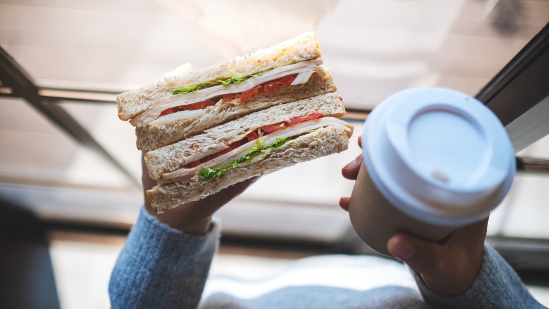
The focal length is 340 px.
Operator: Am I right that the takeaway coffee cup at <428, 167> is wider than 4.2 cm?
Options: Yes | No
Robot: Yes
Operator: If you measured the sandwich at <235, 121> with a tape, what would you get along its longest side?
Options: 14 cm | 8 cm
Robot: 14 cm
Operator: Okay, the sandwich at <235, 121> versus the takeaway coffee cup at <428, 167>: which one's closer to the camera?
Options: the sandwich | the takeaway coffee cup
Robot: the takeaway coffee cup
